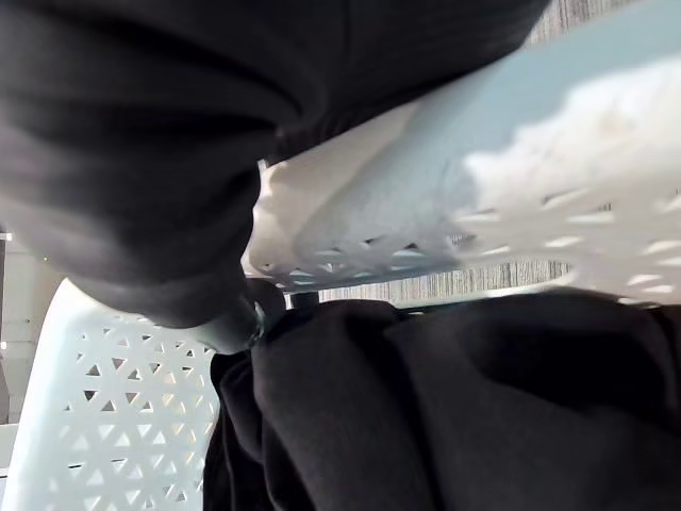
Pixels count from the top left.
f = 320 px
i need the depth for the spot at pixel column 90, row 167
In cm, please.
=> Around 4.2 cm.
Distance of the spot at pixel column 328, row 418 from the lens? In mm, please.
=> Around 84 mm.
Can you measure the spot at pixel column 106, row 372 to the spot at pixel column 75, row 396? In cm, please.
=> Around 1.4 cm.
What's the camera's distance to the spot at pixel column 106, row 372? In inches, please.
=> Around 5.7 in.
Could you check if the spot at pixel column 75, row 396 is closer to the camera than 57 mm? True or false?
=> False.
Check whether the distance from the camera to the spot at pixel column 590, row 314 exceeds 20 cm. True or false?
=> False.
